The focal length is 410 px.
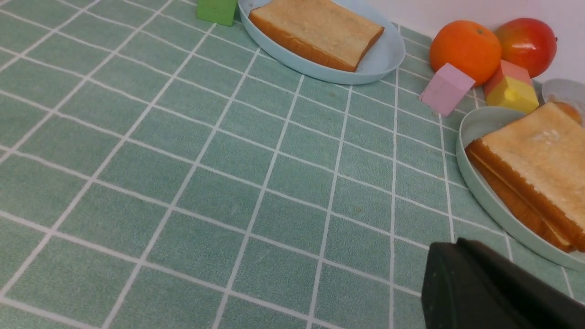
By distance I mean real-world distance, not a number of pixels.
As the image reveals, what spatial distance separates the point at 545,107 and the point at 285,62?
24.3cm

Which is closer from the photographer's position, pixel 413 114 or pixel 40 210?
pixel 40 210

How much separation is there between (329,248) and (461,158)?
0.162 meters

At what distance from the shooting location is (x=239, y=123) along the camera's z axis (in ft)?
1.014

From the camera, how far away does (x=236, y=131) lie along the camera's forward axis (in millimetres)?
302

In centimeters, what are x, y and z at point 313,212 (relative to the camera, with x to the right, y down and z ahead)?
(1.2, 2.8, 27.2)

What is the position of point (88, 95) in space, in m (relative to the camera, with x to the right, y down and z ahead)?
(-0.140, -0.050, 0.280)

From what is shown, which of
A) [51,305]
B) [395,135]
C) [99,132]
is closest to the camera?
[51,305]

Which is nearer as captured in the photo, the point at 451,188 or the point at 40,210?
the point at 40,210

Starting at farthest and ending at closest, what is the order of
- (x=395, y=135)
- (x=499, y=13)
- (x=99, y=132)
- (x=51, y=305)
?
(x=499, y=13) → (x=395, y=135) → (x=99, y=132) → (x=51, y=305)

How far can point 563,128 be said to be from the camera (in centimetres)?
36.9

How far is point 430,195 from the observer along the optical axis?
0.323 m

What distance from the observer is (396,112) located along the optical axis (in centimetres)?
39.1

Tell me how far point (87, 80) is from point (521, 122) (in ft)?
1.160

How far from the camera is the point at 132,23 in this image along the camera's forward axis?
35.4cm

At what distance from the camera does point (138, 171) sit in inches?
9.88

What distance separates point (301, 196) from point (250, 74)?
13.4 cm

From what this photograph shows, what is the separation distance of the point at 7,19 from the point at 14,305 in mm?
232

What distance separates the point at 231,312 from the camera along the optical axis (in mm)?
210

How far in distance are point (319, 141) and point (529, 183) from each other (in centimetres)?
16.5

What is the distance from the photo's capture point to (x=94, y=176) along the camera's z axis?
23.9 cm

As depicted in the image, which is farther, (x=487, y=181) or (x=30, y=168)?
(x=487, y=181)

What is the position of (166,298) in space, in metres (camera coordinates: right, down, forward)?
(-0.063, 0.063, 0.204)
